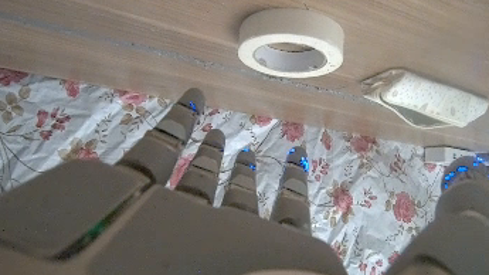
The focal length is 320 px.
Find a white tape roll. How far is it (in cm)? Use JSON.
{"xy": [292, 38], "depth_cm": 29.5}
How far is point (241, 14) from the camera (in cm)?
31.0
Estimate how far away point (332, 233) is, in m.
0.777
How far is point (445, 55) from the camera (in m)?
0.361
